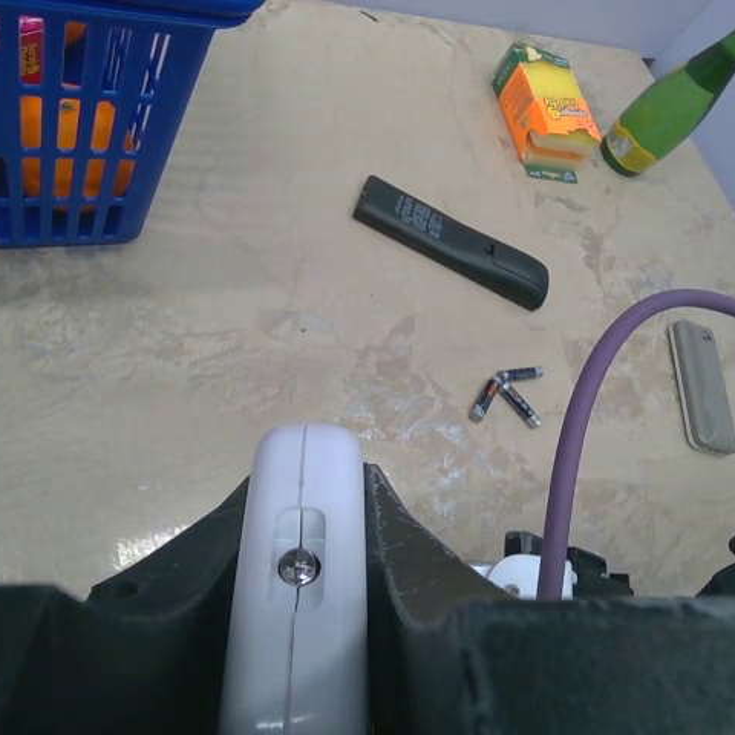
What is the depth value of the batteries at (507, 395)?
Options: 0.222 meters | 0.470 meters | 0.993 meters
0.470 meters
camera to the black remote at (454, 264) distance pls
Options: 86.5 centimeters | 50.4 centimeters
50.4 centimeters
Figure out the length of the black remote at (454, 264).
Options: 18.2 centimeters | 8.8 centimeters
18.2 centimeters
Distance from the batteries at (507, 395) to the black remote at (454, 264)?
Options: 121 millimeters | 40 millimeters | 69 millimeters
121 millimeters
